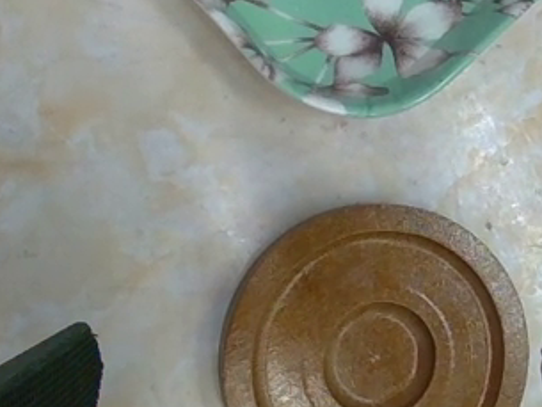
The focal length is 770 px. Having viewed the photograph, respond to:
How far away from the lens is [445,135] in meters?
0.27

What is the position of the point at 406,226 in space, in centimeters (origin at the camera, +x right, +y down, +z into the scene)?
(4.7, 0.8, 26.3)

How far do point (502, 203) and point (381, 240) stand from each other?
51 millimetres

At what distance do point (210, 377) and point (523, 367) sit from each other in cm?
11.2

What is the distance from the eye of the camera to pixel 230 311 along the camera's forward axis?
256mm

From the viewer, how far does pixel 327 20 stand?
26.3 centimetres

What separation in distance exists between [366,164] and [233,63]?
5.7 cm

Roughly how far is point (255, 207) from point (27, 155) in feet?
0.25

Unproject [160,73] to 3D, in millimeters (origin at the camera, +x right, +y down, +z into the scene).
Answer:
(-36, -43, 259)

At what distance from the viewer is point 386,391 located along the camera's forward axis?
0.26 metres

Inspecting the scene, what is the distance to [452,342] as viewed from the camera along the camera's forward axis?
265 mm

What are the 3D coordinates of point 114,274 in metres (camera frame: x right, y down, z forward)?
(-0.051, 0.024, 0.258)

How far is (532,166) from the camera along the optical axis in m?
0.28

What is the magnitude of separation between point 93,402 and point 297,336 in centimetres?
11.9

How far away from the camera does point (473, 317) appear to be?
0.27 metres

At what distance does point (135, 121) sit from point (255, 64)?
0.148 feet

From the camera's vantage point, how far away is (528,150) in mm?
278

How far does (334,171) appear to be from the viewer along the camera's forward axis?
0.27 m
